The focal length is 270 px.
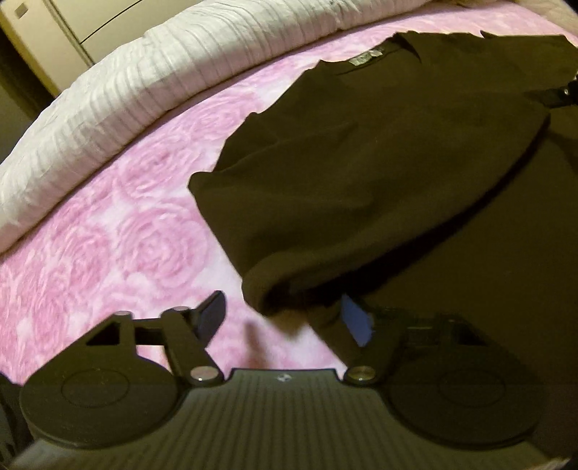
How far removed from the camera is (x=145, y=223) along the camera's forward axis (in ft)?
0.895

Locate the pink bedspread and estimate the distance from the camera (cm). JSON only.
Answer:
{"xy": [108, 252], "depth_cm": 27.2}

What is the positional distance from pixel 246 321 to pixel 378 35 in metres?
0.509

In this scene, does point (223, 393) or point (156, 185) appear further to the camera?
point (156, 185)

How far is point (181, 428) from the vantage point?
0.044m

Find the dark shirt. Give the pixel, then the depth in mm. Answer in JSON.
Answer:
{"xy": [379, 174], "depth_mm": 172}

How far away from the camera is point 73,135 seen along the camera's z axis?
29.6cm

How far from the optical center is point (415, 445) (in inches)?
1.45

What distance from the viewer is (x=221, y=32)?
1.050 ft

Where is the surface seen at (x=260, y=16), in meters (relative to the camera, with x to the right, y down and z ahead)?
(-0.045, -0.366, 0.324)

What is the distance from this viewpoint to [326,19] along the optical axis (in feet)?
1.152

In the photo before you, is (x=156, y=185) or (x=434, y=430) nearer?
(x=434, y=430)

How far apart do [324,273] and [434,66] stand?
0.327m

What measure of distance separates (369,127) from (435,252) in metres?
0.127

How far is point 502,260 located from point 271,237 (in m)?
0.170

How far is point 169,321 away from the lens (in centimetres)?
9.1

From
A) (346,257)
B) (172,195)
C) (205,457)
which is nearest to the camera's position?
(205,457)

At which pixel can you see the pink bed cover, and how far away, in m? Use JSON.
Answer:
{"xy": [108, 234], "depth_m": 0.286}

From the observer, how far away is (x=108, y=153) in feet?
1.138

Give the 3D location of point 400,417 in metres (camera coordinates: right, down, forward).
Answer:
(0.025, 0.039, 0.047)
